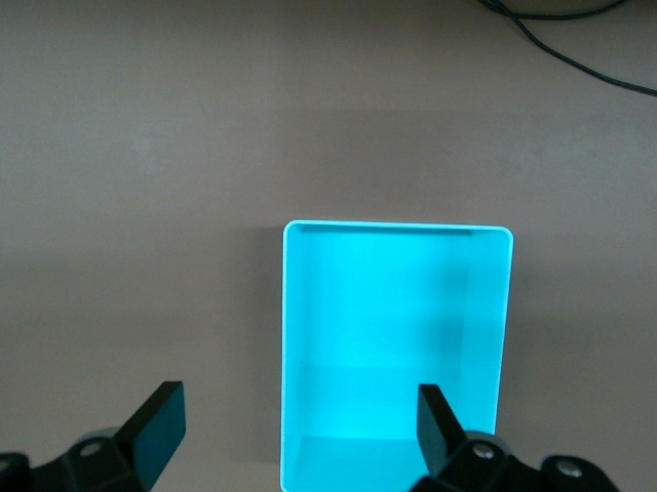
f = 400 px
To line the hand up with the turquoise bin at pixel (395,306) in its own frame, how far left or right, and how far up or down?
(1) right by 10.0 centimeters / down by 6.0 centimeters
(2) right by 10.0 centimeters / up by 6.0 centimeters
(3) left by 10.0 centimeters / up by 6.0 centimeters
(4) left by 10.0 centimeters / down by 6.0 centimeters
(1)
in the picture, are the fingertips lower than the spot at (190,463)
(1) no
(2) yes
(1)
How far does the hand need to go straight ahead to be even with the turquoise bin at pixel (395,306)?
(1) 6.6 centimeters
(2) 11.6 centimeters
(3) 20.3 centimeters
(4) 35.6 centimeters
(4)
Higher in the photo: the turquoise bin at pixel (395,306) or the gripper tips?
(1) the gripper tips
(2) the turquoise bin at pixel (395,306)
(2)
